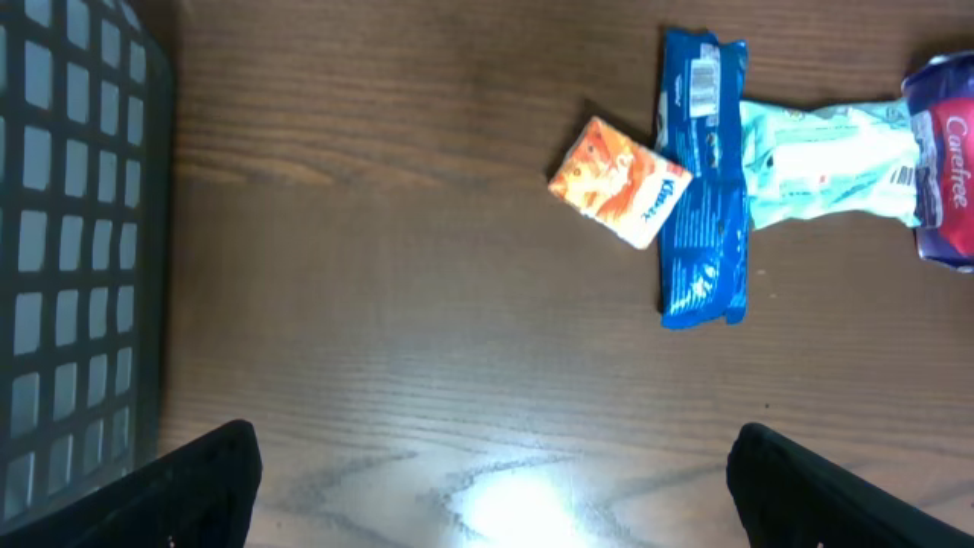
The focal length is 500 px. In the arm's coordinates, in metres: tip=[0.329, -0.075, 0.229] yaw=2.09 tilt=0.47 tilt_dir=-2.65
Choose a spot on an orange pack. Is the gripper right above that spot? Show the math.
Orange pack: pixel (617, 181)
Where the gripper would land: (484, 329)
Gap right in the picture ~ 0.081 m
Gap up in the picture ~ 0.095 m
Picture right, in the arm's axes = (cos(yaw), sin(yaw)) = (cos(2.09), sin(2.09)) = (-0.496, 0.868)
Picture up, in the arm's axes = (-sin(yaw), cos(yaw)) = (-0.868, -0.496)
Move = gap right * picture right + gap up * picture up = 0.081 * (-0.496, 0.868) + 0.095 * (-0.868, -0.496) = (-0.123, 0.023) m
Goal = tip + move = (0.329, -0.075) + (-0.123, 0.023) = (0.206, -0.052) m
Distance to move = sqrt((-0.123)**2 + 0.023**2) = 0.125 m
Lined up (within 0.02 m)? 0.125 >= 0.02, so no
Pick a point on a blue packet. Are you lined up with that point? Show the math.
Blue packet: pixel (705, 66)
Where the gripper would land: (484, 329)
Gap right in the picture ~ 0.133 m
Gap up in the picture ~ 0.165 m
Picture right, in the arm's axes = (cos(yaw), sin(yaw)) = (cos(2.09), sin(2.09)) = (-0.496, 0.868)
Picture up, in the arm's axes = (-sin(yaw), cos(yaw)) = (-0.868, -0.496)
Move = gap right * picture right + gap up * picture up = 0.133 * (-0.496, 0.868) + 0.165 * (-0.868, -0.496) = (-0.209, 0.034) m
Goal = tip + move = (0.329, -0.075) + (-0.209, 0.034) = (0.120, -0.041) m
Distance to move = sqrt((-0.209)**2 + 0.034**2) = 0.212 m
Lined up (within 0.02 m)? 0.212 >= 0.02, so no
